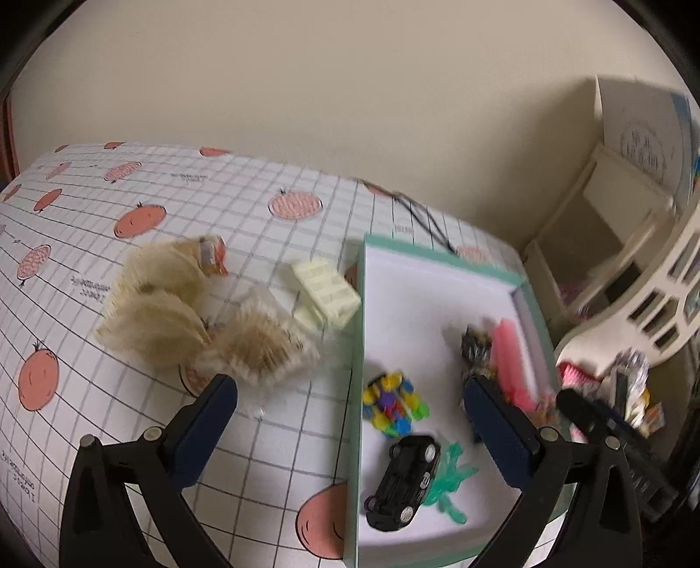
the multicolour block toy at (393, 403) vs the tomato-print grid tablecloth at (131, 196), which is further away
Format: JSON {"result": "tomato-print grid tablecloth"}
Distance of the black toy car at (404, 480) from the lens? Measure in millimeters. Format: JSON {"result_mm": 138}
distance from camera to the spot at (425, 124)? Measure in millimeters. Format: JSON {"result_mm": 359}
